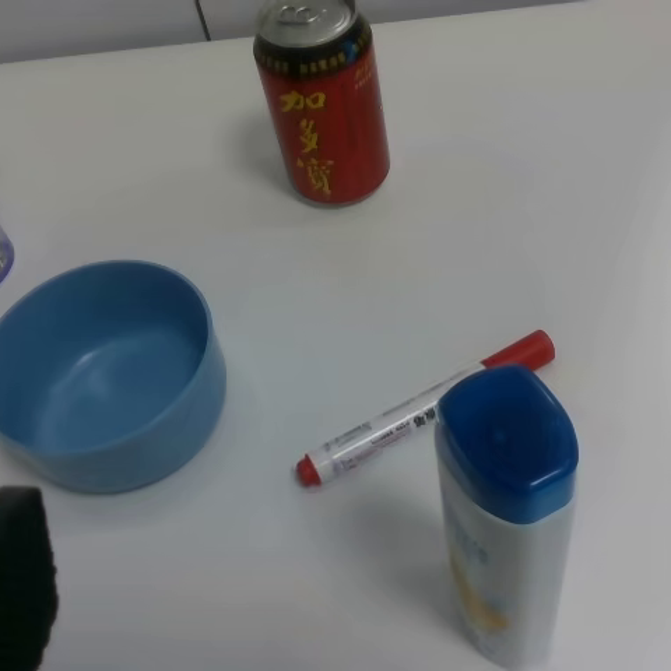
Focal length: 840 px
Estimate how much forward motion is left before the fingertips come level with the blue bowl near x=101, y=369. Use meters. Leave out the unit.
0.307

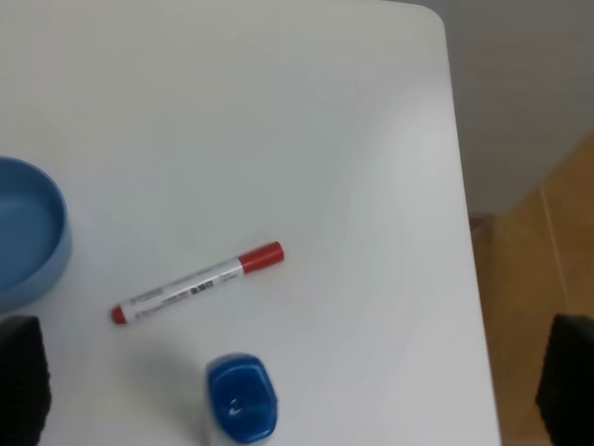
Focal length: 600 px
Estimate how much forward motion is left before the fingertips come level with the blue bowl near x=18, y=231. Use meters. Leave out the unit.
0.334

